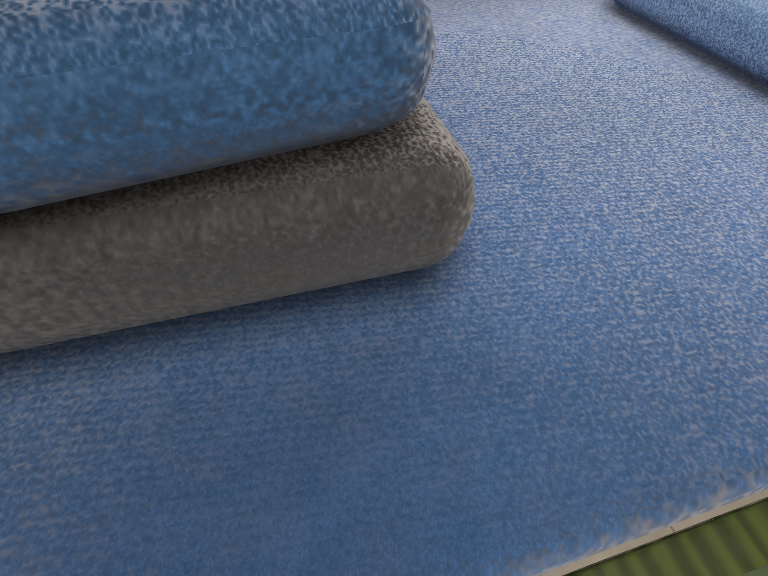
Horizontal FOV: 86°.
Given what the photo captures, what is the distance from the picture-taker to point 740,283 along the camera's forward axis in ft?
1.569

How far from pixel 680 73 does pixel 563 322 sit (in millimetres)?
741

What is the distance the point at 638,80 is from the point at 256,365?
0.889 metres

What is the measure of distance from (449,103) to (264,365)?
0.574m

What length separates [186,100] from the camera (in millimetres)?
263

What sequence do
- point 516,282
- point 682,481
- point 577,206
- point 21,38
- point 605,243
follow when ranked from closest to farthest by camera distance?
point 21,38
point 682,481
point 516,282
point 605,243
point 577,206

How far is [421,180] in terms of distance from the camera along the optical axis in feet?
1.208

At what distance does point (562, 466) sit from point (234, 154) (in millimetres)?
363

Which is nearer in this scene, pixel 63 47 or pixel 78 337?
pixel 63 47

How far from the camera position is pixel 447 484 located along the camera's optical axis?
1.093ft

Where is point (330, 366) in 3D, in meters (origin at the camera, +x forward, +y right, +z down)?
(0.398, -0.052, 0.076)

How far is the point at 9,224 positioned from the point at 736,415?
625mm

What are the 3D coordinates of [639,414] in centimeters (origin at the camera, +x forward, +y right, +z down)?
(37.4, 23.2, 11.5)

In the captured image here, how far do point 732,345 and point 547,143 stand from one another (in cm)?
38.5

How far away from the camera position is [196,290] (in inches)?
14.27

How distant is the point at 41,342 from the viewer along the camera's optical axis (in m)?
0.366

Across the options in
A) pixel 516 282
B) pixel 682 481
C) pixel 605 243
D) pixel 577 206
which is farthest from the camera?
pixel 577 206

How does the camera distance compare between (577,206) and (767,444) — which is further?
(577,206)

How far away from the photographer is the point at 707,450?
35.5cm

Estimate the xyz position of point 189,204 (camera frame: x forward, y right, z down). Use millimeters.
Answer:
(329, -155, -67)

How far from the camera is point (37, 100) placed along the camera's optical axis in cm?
23.4

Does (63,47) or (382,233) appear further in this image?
(382,233)

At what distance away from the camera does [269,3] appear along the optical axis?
26.3 centimetres
